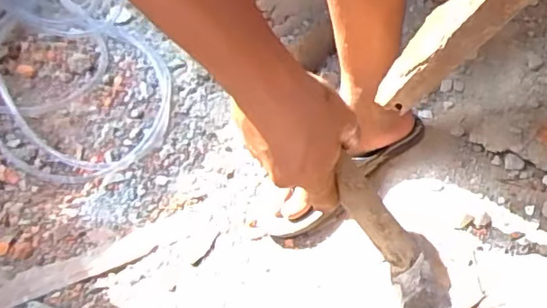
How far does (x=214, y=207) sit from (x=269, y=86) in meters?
0.404

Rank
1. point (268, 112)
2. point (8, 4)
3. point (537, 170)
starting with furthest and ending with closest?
point (8, 4) → point (537, 170) → point (268, 112)

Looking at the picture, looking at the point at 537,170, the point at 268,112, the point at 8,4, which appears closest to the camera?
the point at 268,112

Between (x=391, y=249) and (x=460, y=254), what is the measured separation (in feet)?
0.706

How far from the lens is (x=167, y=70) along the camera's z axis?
92.4cm

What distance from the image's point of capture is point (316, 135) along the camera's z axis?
41.8 cm

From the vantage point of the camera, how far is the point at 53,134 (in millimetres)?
859

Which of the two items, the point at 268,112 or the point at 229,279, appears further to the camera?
the point at 229,279

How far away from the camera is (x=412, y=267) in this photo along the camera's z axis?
46.3 cm

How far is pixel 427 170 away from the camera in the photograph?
2.404ft

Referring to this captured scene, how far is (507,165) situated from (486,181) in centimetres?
3.9

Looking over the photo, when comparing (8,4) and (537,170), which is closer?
(537,170)

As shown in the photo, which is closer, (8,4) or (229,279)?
(229,279)

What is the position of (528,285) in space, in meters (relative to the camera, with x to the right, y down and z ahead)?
(0.284, 0.148, 0.578)

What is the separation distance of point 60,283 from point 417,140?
1.564ft

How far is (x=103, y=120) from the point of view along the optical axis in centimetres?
88.8

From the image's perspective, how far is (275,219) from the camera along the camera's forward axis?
74.3 centimetres

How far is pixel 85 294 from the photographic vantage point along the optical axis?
0.721 meters

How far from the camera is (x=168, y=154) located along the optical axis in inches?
33.32

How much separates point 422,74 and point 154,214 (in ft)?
1.392

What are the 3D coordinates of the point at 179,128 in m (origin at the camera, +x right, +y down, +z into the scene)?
(-0.125, -0.035, 0.870)

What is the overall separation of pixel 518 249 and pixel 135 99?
592 mm

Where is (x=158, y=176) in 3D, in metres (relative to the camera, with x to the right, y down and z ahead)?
(-0.146, 0.032, 0.826)
